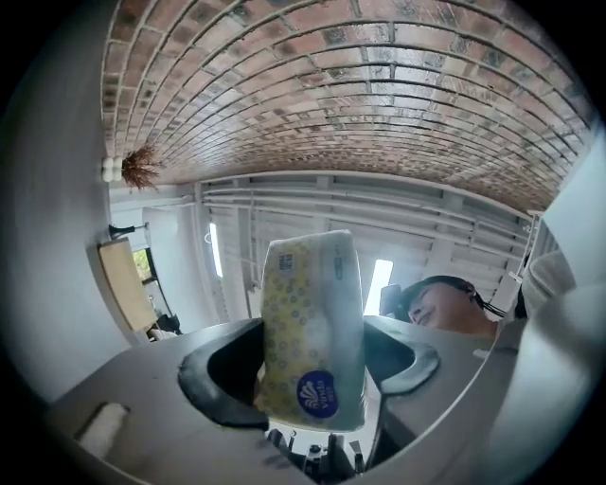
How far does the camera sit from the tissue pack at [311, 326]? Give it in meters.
0.09 m.
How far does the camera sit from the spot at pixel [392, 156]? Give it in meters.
0.71 m.
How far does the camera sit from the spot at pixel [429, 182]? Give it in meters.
0.98 m.
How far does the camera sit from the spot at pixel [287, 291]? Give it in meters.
0.10 m.
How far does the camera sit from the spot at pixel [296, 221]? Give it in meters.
2.28 m.
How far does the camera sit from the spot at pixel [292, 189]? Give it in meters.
1.72 m.
